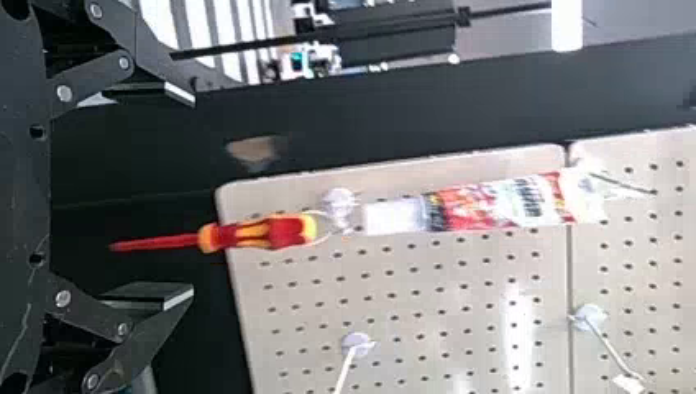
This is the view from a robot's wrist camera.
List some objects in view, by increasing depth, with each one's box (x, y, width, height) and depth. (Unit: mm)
1. red white glue package: [363, 167, 269, 68]; 310 mm
2. white pegboard: [571, 126, 125, 268]; 420 mm
3. white pegboard hook: [568, 304, 77, 79]; 426 mm
4. white pegboard hook: [333, 332, 43, 62]; 429 mm
5. white pegboard: [217, 146, 353, 248]; 429 mm

